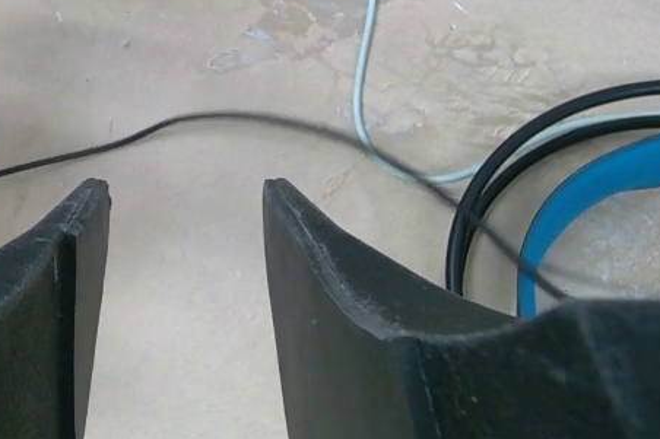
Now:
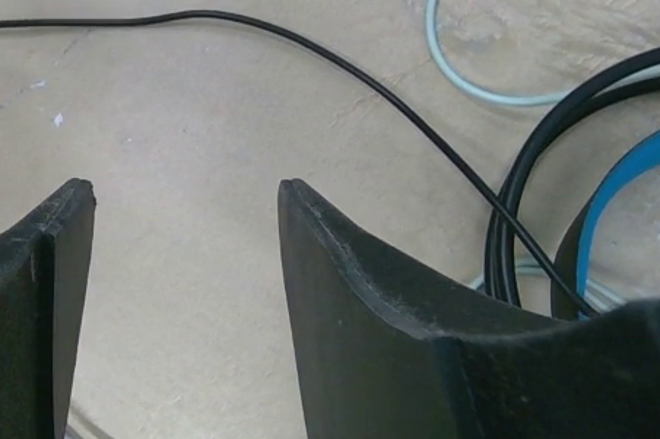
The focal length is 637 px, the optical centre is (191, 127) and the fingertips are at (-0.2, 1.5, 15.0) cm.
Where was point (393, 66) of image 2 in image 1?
[335, 167]
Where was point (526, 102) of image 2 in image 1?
[455, 177]
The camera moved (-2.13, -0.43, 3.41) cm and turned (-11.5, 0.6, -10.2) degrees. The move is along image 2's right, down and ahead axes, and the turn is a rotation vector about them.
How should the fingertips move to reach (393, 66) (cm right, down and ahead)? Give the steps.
Same point in image 1: (335, 167)
Lens distortion: small
With the camera's turn undone = (335, 167) rotated by (11.5, -0.6, 10.2) degrees = (331, 64)
Parallax in x = 331 − 393 = -62 px
Pixels from centre = 331 − 191 = 140 px
Depth = (focal length × move right − pixels from centre × move ahead) ÷ parallax = (637 × (-2.13) − 140 × 3.41) ÷ (-62) = (-1356.81 − 477.4) ÷ (-62) = -1834.21 ÷ (-62) = 29.6 cm
Right of the camera = (x − centre x) × depth ÷ focal length = (393 − 191) × 29.6 ÷ 637 = 9.4 cm
Down from the camera = (y − centre y) × depth ÷ focal length = (66 − 127) × 29.6 ÷ 637 = -2.8 cm
From the fingertips = (right, down, depth) − fingertips = (9.4, -2.8, 29.6) − (-0.2, 1.5, 15.0) = (9.6, -4.3, 14.6) cm
If I closed now, would that point be between the fingertips? no
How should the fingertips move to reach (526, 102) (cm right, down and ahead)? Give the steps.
Same point in image 1: (455, 177)
Lens distortion: small
With the camera's turn undone = (455, 177) rotated by (11.5, -0.6, 10.2) degrees = (445, 95)
Parallax in x = 445 − 526 = -81 px
Pixels from centre = 445 − 191 = 254 px
Depth = (focal length × move right − pixels from centre × move ahead) ÷ parallax = (637 × (-2.13) − 254 × 3.41) ÷ (-81) = (-1356.81 − 866.14) ÷ (-81) = -2222.95 ÷ (-81) = 27.4 cm
Right of the camera = (x − centre x) × depth ÷ focal length = (526 − 191) × 27.4 ÷ 637 = 14.4 cm
Down from the camera = (y − centre y) × depth ÷ focal length = (102 − 127) × 27.4 ÷ 637 = -1.1 cm
From the fingertips = (right, down, depth) − fingertips = (14.4, -1.1, 27.4) − (-0.2, 1.5, 15.0) = (14.6, -2.6, 12.4) cm
If I closed now, would that point be between the fingertips? no
